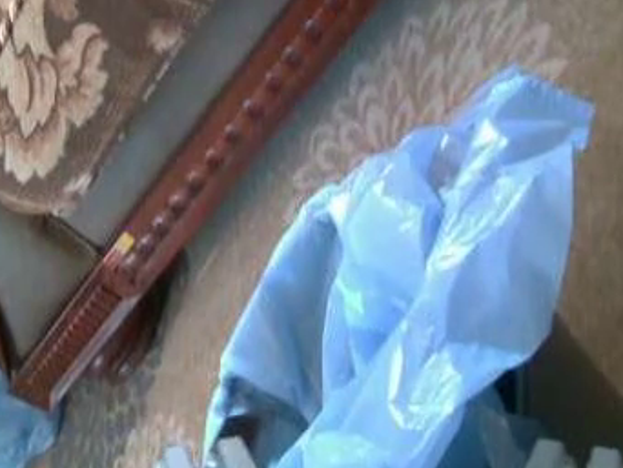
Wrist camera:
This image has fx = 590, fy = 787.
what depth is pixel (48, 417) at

That's 117.6 centimetres.

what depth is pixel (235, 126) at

That's 83.0 centimetres.

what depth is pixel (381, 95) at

That's 83.3 centimetres.

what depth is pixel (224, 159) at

That's 85.1 centimetres.

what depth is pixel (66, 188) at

That's 74.6 centimetres.

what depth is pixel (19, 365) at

That's 97.9 centimetres.

